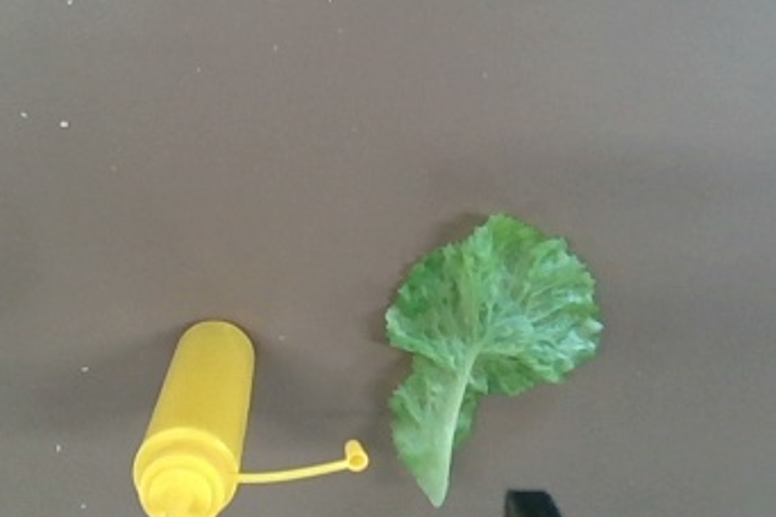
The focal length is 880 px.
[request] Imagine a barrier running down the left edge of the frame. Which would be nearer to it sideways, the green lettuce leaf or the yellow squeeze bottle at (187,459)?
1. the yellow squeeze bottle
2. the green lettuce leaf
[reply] 1.
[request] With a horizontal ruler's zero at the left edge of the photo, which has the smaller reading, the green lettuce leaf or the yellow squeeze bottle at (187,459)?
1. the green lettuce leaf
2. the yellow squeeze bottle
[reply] 2.
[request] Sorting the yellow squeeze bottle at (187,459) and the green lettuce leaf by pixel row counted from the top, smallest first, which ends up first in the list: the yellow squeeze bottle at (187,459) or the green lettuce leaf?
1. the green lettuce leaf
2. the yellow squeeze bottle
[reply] 1.
